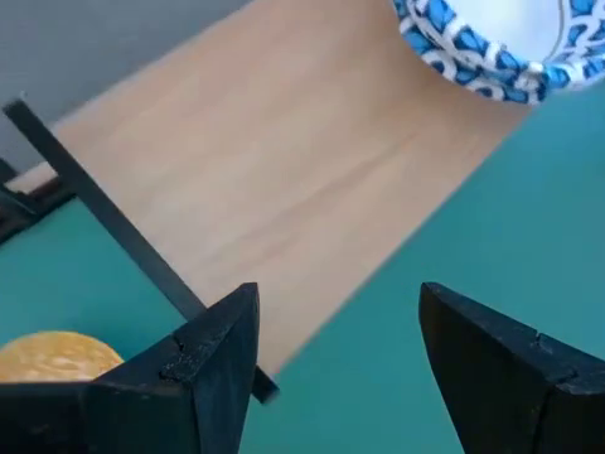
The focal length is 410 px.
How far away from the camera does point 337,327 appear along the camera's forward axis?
40.1 centimetres

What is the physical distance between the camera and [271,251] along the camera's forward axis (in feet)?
0.85

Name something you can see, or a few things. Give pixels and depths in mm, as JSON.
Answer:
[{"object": "light-wood shelf", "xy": [275, 177], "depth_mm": 271}, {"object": "yellow-orange bowl", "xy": [48, 357], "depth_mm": 315}]

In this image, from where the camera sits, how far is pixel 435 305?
0.10m

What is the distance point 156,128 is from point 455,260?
1.099 feet

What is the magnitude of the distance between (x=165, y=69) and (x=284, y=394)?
0.29 m

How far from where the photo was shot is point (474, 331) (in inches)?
3.08

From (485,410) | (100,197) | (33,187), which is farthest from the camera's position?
(33,187)

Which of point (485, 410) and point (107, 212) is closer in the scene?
point (485, 410)

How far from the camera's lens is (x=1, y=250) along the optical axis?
35.8cm

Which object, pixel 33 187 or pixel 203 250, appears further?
pixel 33 187

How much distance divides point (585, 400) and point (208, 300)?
215 mm

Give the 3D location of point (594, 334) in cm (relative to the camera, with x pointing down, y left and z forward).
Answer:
(12.1, -32.7, 45.1)

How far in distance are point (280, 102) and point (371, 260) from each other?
124 mm

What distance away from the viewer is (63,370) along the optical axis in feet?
1.06

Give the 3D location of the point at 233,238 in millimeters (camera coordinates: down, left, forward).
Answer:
(8, 43, 255)

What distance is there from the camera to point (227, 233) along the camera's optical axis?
255 mm

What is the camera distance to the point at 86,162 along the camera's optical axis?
0.24 metres
